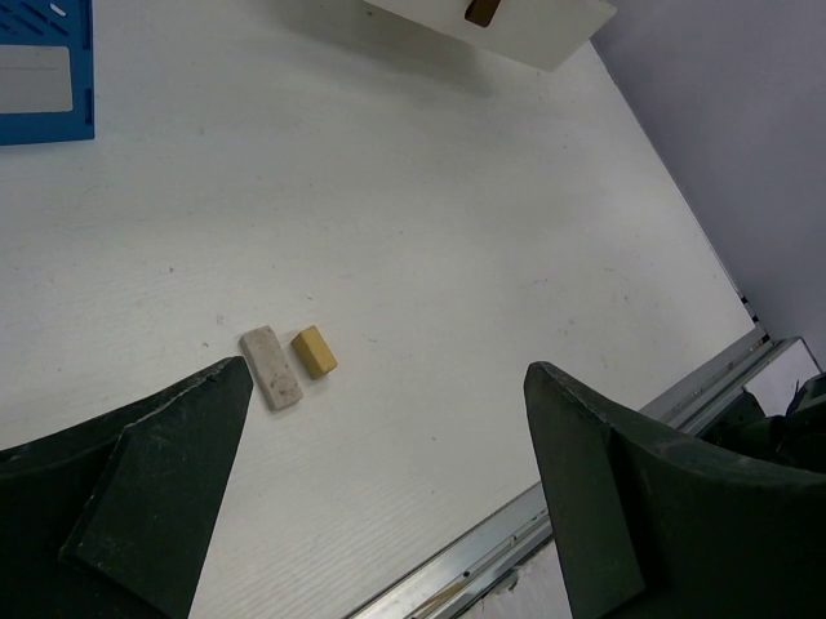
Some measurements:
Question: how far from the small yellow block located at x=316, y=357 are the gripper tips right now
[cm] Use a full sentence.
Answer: The distance separating the small yellow block located at x=316, y=357 from the fingertips is 19.4 cm.

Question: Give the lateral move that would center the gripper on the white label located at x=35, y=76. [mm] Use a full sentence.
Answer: Relative to the jaws, the side-to-side position of the white label located at x=35, y=76 is 201 mm to the left.

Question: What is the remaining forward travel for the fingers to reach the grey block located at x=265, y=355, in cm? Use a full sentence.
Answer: Projected onto the approach axis, the distance from the fingertips to the grey block located at x=265, y=355 comes to 10.6 cm.

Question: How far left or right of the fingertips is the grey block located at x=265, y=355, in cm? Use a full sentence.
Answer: In the left-right direction, the grey block located at x=265, y=355 is displaced from the claw by 8.5 cm to the left.

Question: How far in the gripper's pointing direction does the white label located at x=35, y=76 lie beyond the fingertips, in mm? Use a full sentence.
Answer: In the gripper's forward direction, the gap from the tips to the white label located at x=35, y=76 measures 196 mm.

